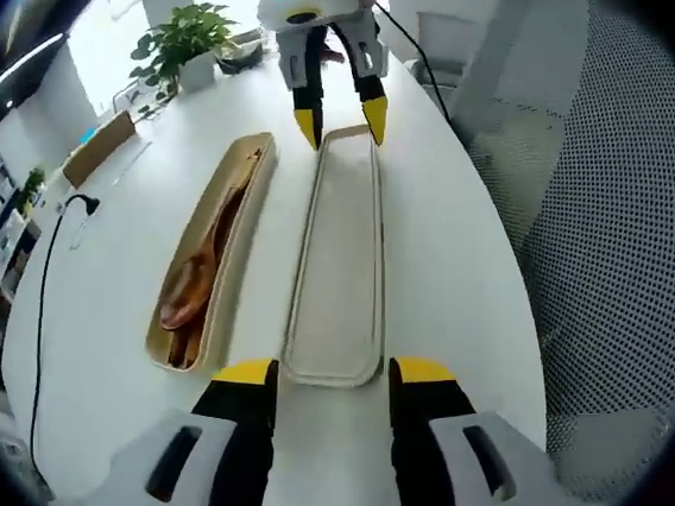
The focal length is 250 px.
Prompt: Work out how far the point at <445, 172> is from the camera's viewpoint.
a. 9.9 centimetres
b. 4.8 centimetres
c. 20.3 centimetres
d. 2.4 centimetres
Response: c

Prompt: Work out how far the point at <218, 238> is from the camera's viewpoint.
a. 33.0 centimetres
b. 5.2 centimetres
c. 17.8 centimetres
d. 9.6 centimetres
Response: c

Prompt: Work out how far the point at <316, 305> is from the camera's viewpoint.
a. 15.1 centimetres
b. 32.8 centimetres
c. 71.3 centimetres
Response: a

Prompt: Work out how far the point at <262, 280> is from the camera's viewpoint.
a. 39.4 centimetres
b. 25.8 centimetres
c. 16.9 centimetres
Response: c

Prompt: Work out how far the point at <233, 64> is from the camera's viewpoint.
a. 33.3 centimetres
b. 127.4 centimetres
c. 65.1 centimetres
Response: c

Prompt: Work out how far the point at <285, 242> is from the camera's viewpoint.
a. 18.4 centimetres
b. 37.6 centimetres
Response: a

